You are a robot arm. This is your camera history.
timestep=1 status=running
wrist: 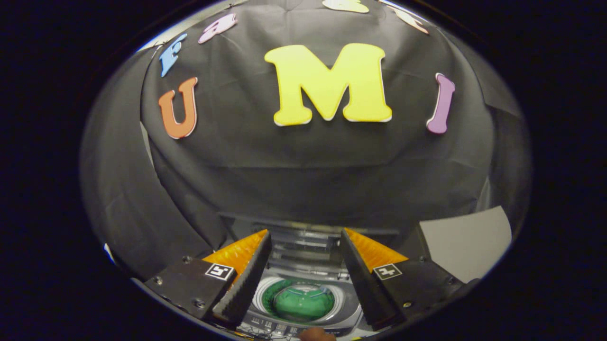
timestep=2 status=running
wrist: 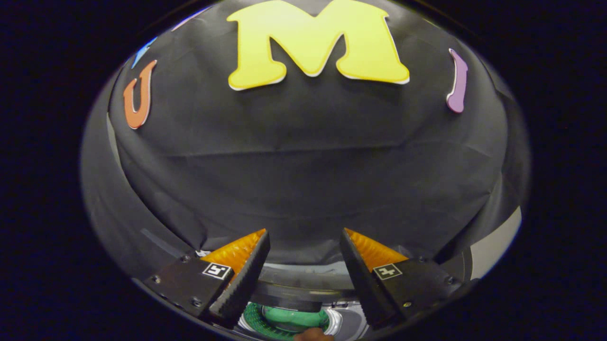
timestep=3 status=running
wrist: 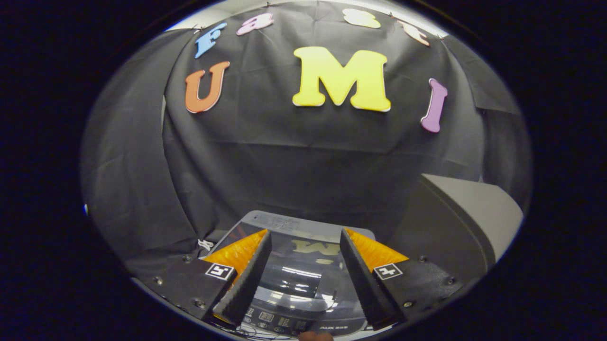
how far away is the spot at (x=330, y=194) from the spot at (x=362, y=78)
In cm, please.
52.6 centimetres
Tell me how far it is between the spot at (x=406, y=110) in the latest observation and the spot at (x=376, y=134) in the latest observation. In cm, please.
17.7 centimetres
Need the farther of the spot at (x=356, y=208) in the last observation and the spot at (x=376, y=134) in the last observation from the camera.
the spot at (x=356, y=208) in the last observation
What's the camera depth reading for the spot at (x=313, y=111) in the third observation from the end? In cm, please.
41.2 centimetres
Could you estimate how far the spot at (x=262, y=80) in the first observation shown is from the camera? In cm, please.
36.3 centimetres
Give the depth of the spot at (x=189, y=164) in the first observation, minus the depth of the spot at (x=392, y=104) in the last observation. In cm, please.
13.0 centimetres
